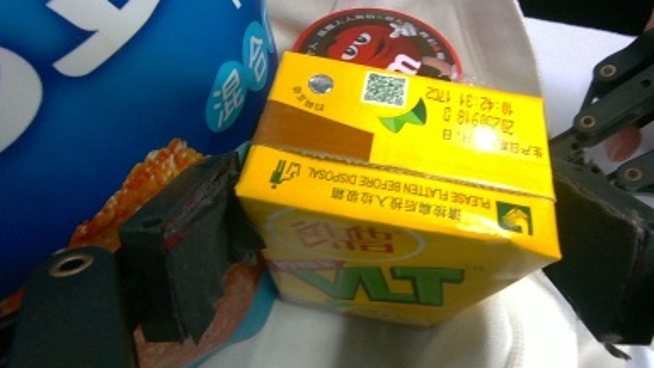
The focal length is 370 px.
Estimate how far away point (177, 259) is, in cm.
6.1
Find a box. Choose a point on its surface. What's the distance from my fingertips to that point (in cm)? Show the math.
Where the fingertips would meet: at (380, 170), depth: about 11.2 cm
Box: at (395, 184), depth: about 7.4 cm
Ahead = object depth - fingertip depth = 7.4 - 11.2 = -3.8 cm
Right of the fingertips: about 0.0 cm
Down from the fingertips: about 0.2 cm
Total distance = sqrt(ahead^2 + right^2 + down^2) = sqrt((-3.8)^2 + 0.0^2 + 0.2^2) = 3.8 cm
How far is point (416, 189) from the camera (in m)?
0.074
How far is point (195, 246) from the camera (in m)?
0.065
